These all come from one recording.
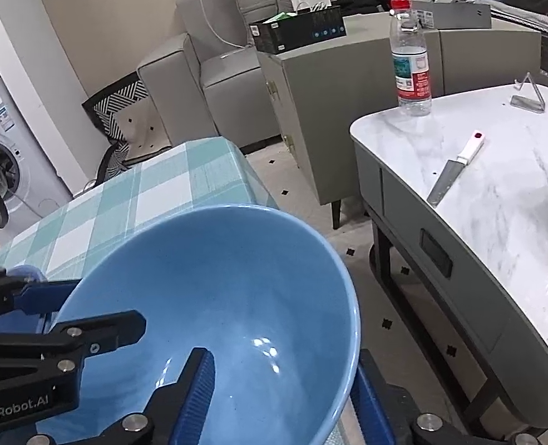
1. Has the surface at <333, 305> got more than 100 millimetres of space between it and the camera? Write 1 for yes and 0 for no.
1
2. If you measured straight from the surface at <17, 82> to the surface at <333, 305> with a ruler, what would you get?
About 1715 millimetres apart.
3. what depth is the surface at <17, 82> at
Its depth is about 1139 millimetres.
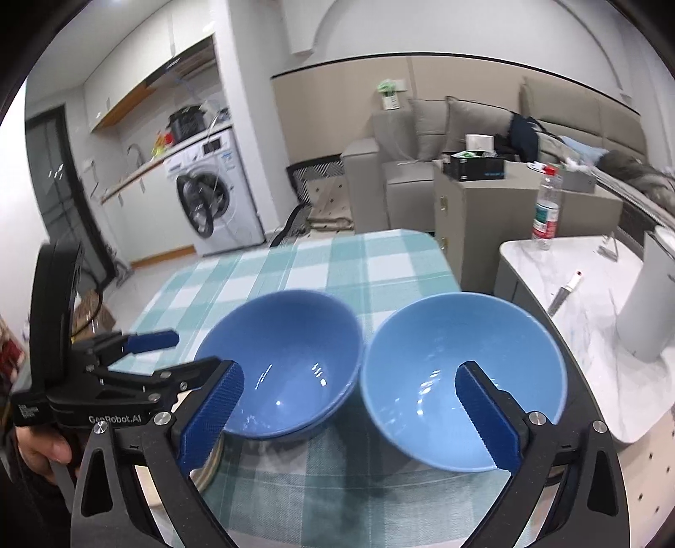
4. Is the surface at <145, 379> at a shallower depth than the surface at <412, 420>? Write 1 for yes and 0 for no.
1
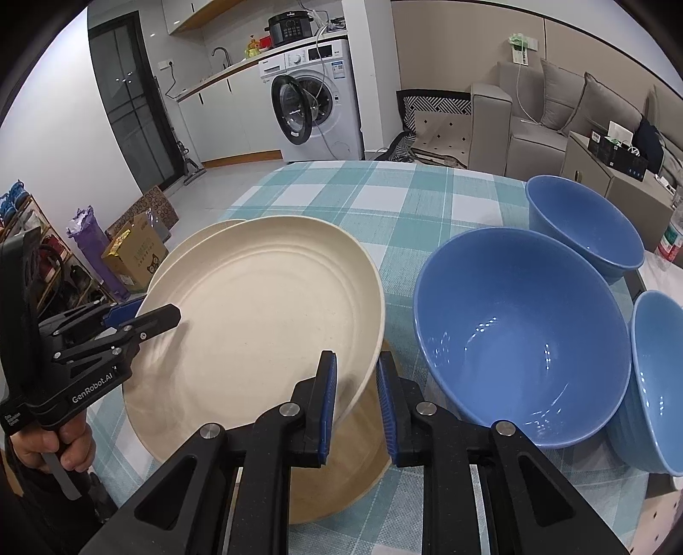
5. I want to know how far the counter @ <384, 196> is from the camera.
Roughly 388 millimetres from the viewpoint.
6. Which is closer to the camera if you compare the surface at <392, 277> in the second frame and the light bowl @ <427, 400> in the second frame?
The light bowl @ <427, 400> in the second frame sits closer.
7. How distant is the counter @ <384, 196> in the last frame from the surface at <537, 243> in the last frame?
Estimated: 262 millimetres.
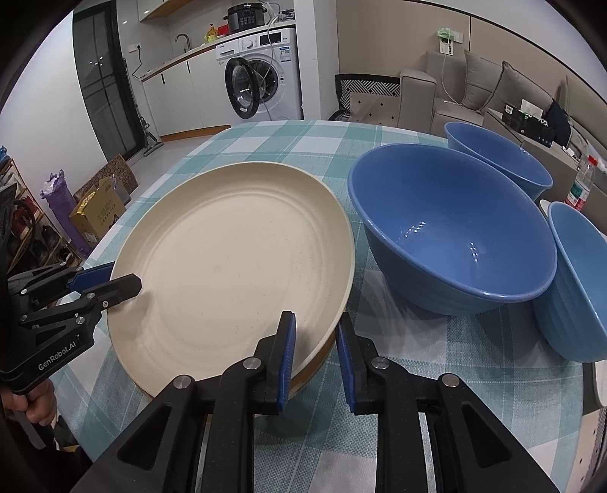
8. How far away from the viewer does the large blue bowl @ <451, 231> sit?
Roughly 196 millimetres.
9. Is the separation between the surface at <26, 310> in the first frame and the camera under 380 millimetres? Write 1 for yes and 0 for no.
1
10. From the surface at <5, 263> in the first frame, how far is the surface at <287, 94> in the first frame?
About 651 millimetres apart.
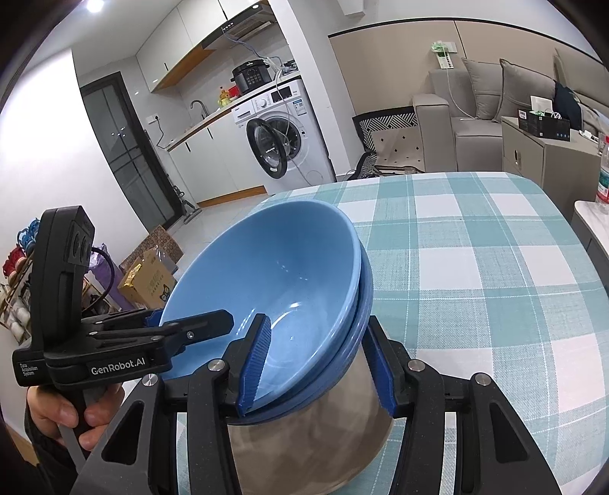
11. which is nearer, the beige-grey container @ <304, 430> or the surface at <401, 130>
The beige-grey container @ <304, 430> is in front.
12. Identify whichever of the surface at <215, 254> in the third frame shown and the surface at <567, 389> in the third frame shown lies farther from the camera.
The surface at <215, 254> in the third frame shown, by depth.
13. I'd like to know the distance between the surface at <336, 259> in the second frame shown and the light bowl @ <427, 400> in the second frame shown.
It's about 338 millimetres.
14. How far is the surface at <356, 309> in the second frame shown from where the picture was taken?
The camera is 381 millimetres from the surface at <356, 309> in the second frame shown.
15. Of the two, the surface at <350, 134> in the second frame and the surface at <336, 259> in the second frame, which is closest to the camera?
Pretty sure it's the surface at <336, 259> in the second frame.
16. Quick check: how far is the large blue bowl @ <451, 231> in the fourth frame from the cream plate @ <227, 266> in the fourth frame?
The distance is about 202 millimetres.
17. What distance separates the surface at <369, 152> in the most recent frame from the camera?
It's roughly 1853 millimetres from the lens.
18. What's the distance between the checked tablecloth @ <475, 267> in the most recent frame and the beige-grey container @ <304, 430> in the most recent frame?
They're about 256 millimetres apart.
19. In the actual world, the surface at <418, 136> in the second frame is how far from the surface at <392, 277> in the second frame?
About 1478 millimetres, straight-line.
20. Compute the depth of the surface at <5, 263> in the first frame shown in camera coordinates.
I'd say 459 millimetres.
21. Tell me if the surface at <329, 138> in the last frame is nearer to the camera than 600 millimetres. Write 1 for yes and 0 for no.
0
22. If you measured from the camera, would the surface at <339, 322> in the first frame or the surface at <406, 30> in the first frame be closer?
The surface at <339, 322> in the first frame sits closer.
